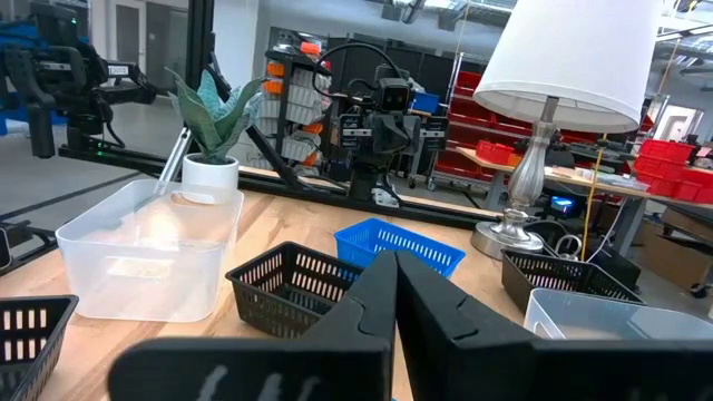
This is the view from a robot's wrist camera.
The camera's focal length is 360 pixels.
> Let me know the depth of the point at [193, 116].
Approx. 22.9 in.
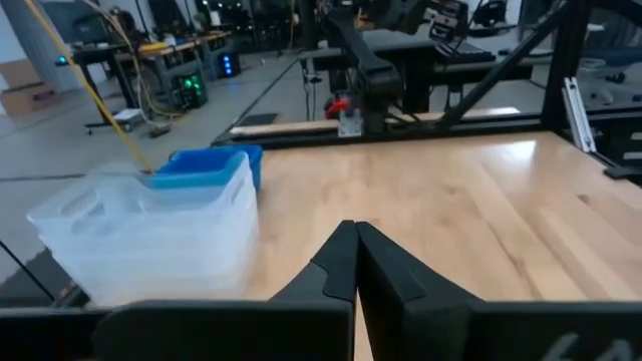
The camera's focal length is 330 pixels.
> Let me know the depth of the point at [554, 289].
Approx. 12.6 in.
